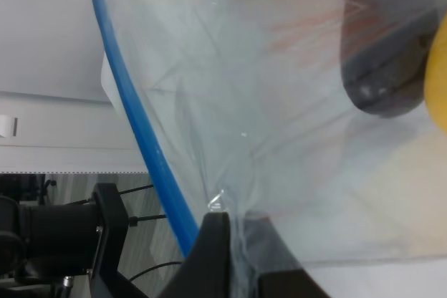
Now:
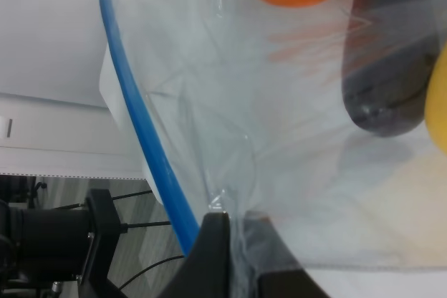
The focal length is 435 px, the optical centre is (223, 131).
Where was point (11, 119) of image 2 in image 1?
[16, 117]
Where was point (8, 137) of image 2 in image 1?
[14, 136]
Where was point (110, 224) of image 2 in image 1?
[118, 217]
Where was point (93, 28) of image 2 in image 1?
[91, 22]
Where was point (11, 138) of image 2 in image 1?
[17, 137]
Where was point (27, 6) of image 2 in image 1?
[24, 3]
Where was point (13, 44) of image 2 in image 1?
[12, 42]
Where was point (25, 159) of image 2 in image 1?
[32, 157]
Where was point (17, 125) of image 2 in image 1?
[23, 123]
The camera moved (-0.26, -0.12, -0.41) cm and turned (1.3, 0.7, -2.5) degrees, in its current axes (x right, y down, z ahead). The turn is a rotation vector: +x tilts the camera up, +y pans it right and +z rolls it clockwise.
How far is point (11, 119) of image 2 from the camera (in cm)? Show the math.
Same point in image 1: (16, 117)
Lens distortion: small
Without the rotation = (16, 117) rotated by (-1.3, -0.7, 2.5) degrees = (10, 118)
Parallax in x = 10 - 11 = -1 px, too small to triangulate
Estimated depth ~ 137.1 cm
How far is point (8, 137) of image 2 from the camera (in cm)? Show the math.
Same point in image 1: (14, 136)
Lens distortion: small
Without the rotation = (14, 136) rotated by (-1.3, -0.7, 2.5) degrees = (7, 137)
Parallax in x = 7 - 8 = -1 px, too small to triangulate
Estimated depth ~ 143.2 cm
